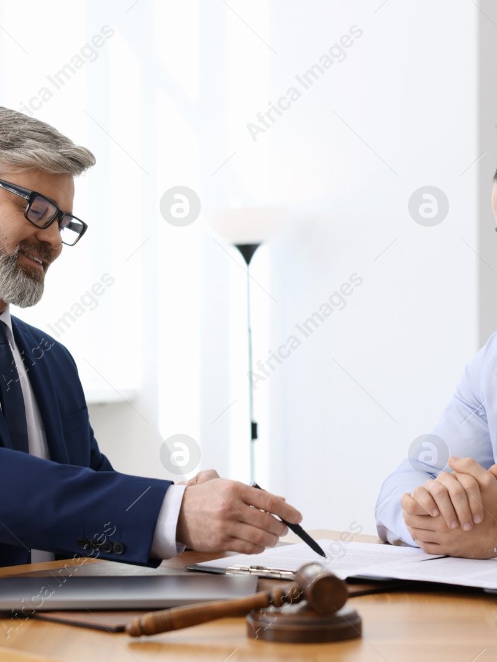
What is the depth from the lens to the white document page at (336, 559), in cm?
136.3
